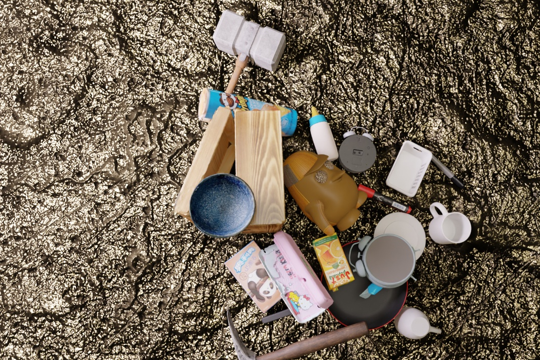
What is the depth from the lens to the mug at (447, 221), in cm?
114.9
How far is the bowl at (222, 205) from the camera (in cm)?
83.6
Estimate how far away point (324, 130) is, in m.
1.143
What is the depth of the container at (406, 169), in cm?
118.1
